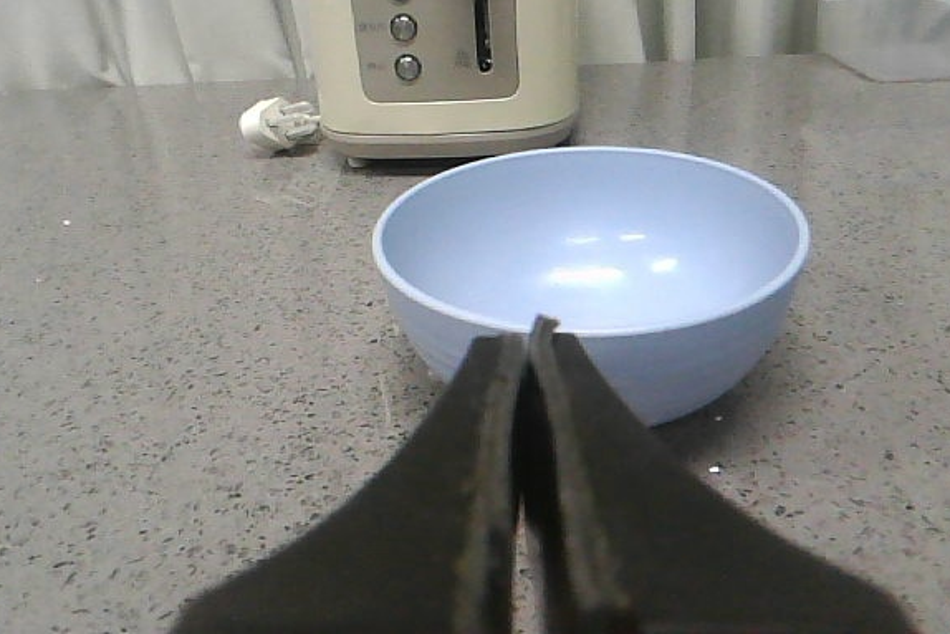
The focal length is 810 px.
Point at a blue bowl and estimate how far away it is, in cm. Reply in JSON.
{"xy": [662, 257], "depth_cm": 30.7}
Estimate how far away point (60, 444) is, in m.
0.255
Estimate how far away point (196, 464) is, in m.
0.243
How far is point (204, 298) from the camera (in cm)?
33.8
